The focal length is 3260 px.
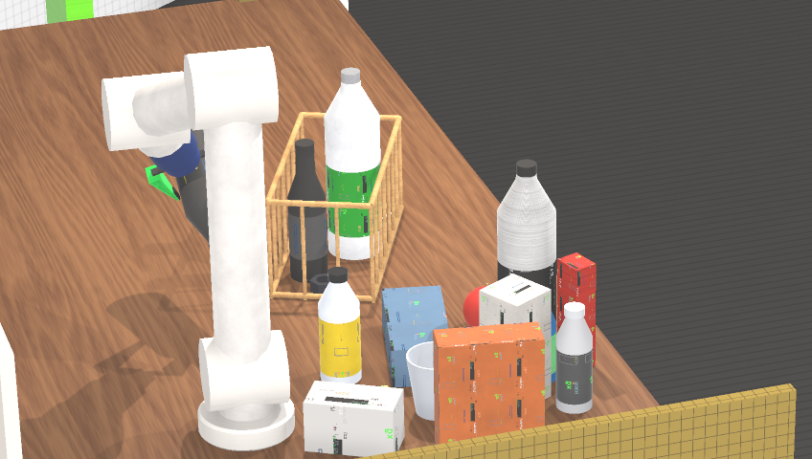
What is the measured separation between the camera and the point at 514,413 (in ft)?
14.96

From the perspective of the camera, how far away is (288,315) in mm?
5072

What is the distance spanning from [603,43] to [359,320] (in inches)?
124.41

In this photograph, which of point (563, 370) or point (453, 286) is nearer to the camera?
point (563, 370)

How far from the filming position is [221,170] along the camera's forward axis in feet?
14.85

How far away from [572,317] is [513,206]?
209 mm

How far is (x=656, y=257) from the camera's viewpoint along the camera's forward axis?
6.86 m

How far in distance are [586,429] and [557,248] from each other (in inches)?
106.22

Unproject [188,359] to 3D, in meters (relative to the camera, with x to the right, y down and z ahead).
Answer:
(-0.330, 0.197, 4.949)

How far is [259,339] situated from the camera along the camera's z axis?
15.264 feet

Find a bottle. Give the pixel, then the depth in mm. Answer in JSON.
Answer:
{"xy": [339, 330], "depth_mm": 4820}

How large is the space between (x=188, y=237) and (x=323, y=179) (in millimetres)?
304

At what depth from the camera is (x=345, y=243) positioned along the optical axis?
522.9 cm

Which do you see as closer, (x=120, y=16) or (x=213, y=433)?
(x=213, y=433)

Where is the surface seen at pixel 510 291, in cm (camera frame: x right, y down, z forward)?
(15.2, 9.0, 473.9)

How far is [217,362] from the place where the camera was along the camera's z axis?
465.4cm

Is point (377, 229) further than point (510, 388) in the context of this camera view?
Yes

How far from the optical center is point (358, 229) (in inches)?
205.33
